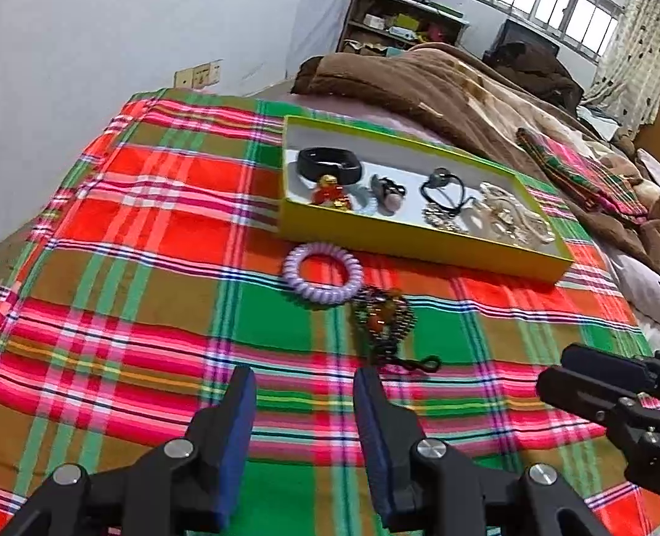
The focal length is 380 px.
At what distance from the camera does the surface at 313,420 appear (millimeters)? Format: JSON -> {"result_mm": 176}
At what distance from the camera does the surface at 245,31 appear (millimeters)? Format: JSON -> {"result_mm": 1211}
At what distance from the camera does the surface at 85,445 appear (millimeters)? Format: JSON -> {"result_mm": 130}
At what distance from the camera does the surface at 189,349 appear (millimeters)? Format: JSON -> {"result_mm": 184}
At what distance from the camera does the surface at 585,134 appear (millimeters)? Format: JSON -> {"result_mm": 1438}
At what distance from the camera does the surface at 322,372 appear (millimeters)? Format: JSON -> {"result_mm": 198}
